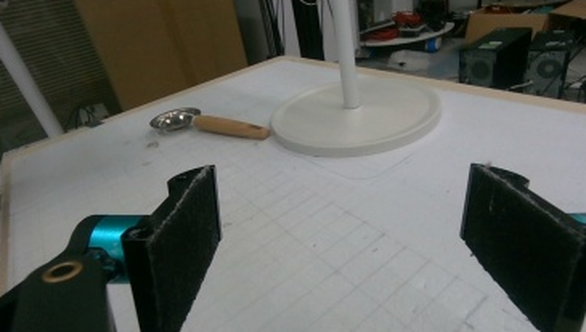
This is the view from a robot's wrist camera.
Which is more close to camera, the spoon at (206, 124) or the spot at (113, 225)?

the spot at (113, 225)

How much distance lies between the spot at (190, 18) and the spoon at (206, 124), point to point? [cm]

168.5 cm

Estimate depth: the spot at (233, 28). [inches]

82.2 in

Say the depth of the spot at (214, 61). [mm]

2077 mm

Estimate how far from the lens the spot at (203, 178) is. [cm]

9.5 cm

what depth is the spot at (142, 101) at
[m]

1.929 m

